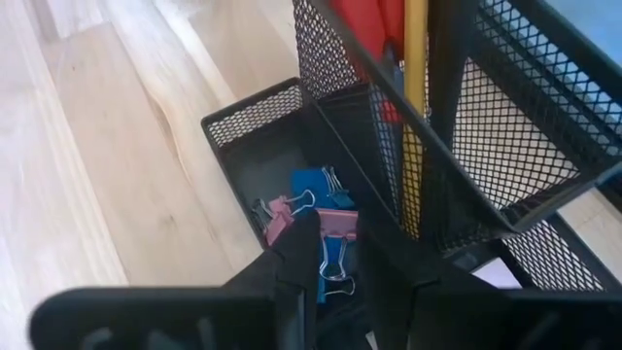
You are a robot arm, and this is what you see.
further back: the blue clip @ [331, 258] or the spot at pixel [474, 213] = blue clip @ [331, 258]
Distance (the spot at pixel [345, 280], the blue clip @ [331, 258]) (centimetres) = 1.2
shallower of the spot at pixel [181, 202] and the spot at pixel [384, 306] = spot at pixel [384, 306]
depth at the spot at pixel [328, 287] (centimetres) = 15.0
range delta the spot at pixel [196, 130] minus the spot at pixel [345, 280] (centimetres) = 3.3
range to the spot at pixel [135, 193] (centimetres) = 17.0
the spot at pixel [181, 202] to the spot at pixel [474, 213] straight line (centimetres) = 14.2
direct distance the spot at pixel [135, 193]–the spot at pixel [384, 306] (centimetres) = 14.8
